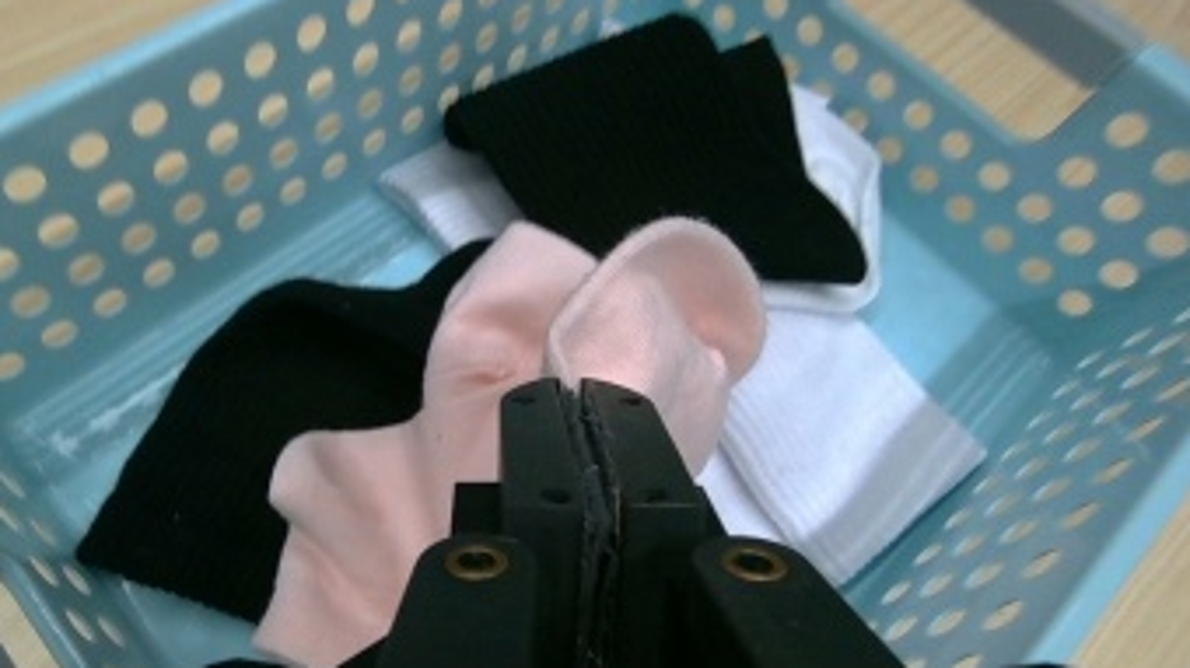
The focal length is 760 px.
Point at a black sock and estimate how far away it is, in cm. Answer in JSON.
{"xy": [631, 134], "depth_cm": 22.2}
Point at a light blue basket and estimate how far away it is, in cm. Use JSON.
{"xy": [1, 285], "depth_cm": 17.6}
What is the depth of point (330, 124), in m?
0.214
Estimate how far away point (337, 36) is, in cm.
19.4
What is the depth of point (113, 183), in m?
0.178
